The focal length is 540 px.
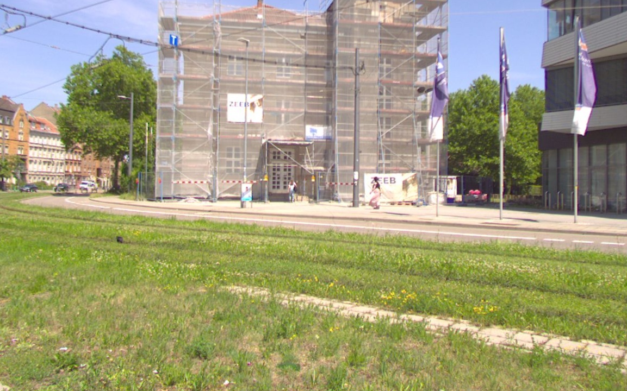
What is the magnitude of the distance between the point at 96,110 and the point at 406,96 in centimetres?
3859

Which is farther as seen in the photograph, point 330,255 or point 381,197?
point 381,197

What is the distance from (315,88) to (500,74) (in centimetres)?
2075

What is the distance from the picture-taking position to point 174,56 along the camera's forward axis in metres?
36.6

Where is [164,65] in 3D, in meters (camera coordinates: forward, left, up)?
(36.30, 10.18, 8.61)

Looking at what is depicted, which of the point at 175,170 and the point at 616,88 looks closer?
the point at 616,88

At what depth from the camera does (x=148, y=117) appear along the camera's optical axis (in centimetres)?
6370

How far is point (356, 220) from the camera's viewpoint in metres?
20.8

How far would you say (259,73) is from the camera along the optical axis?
3923 cm

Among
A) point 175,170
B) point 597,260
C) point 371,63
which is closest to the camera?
point 597,260

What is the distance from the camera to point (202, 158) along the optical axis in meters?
38.4

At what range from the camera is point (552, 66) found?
1255 inches

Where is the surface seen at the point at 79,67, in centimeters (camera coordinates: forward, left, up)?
(6328, 2809, 1493)

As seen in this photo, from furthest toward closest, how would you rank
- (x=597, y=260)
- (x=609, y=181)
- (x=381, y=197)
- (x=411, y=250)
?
1. (x=609, y=181)
2. (x=381, y=197)
3. (x=411, y=250)
4. (x=597, y=260)

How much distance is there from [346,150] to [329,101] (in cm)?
379

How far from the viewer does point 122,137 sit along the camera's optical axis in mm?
59389

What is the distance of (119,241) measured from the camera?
41.2 feet

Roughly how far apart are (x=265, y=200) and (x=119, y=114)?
36.6 meters

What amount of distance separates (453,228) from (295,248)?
347 inches

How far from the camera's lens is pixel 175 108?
36.6 metres

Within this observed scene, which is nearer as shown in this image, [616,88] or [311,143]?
[616,88]

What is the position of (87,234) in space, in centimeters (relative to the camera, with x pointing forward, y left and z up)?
(1419, 598, -99)

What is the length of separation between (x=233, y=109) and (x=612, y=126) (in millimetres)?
23172
